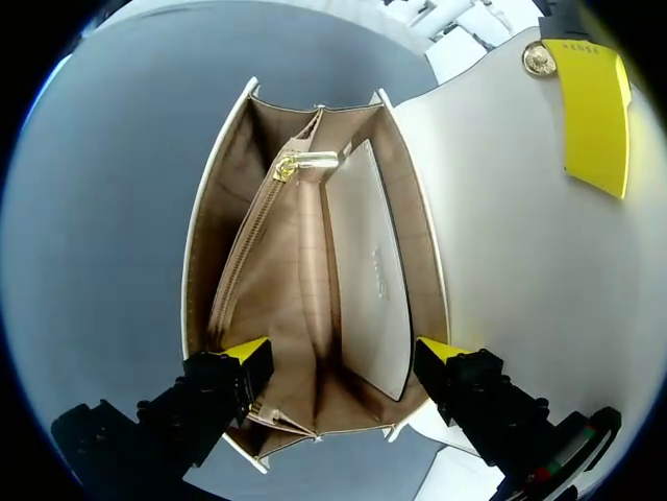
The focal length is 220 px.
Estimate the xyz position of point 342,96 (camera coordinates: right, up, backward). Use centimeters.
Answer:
(-0.3, 20.7, -22.6)

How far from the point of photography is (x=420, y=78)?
31.7 centimetres

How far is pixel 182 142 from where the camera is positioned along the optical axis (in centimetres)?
14.3

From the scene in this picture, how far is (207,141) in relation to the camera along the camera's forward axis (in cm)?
15.5

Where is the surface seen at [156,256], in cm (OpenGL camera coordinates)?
(-15.5, 0.2, -13.3)

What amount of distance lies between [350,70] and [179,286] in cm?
34.6

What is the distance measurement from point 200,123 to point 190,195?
0.258ft

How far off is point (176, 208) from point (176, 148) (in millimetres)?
61

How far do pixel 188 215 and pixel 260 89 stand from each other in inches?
6.31

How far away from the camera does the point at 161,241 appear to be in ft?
0.444

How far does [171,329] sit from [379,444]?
0.283m

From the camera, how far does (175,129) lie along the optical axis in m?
0.138

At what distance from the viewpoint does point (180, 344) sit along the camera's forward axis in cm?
13.7

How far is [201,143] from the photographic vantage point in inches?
5.99

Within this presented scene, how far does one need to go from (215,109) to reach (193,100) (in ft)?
0.107

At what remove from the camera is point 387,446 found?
0.222 metres

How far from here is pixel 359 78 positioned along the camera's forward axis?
242 mm

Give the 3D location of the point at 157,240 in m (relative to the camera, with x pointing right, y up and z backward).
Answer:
(-0.155, 0.015, -0.134)
